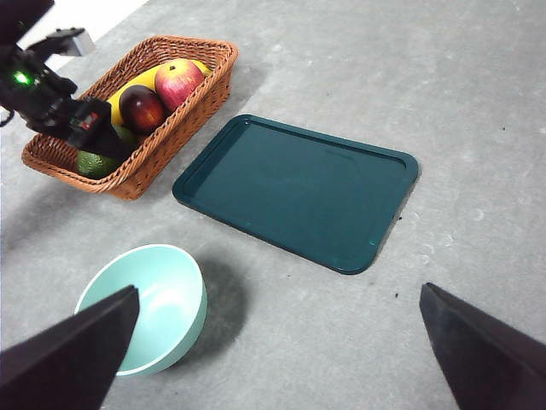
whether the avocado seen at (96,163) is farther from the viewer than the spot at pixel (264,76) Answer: Nope
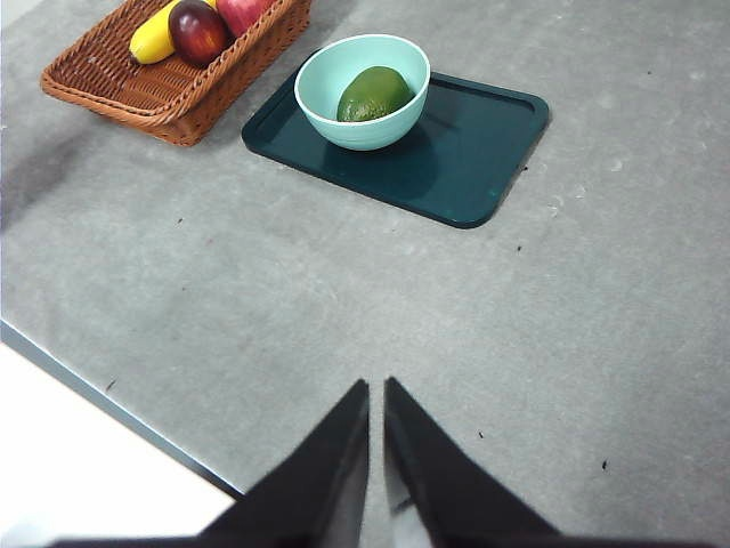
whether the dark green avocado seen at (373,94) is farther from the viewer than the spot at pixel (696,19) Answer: Nope
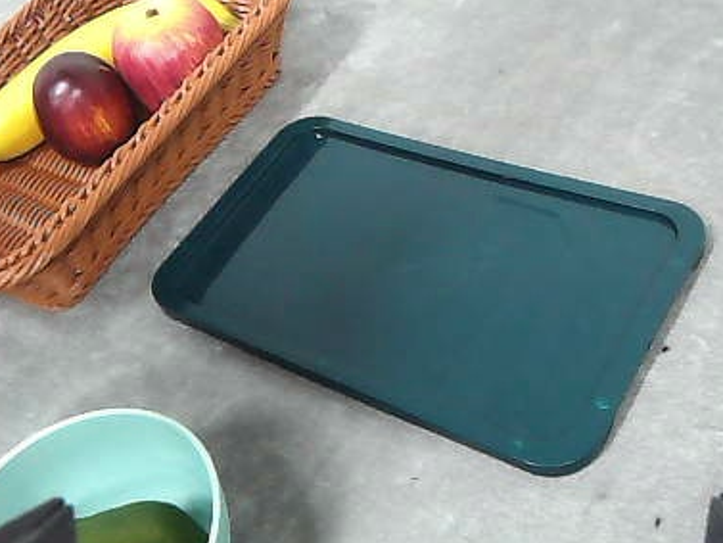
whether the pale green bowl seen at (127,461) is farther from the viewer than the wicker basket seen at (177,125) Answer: Nope
